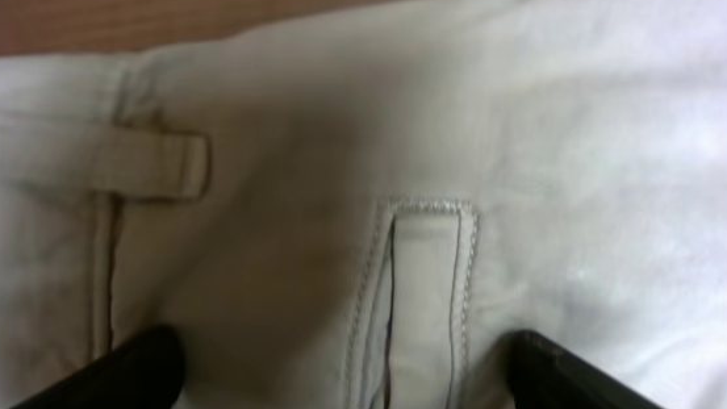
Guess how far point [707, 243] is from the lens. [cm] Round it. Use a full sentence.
The range from the camera to point [707, 243] is 10 cm.
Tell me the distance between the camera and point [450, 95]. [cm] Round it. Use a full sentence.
From the lens, point [450, 95] is about 10 cm away.
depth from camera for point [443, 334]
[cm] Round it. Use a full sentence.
The picture puts point [443, 334] at a depth of 9 cm.
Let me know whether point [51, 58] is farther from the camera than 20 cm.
no
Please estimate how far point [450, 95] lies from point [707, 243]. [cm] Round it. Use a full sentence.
The segment joining point [450, 95] and point [707, 243] has a length of 7 cm.
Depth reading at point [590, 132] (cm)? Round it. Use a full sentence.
Measured from the camera, point [590, 132] is 10 cm away.
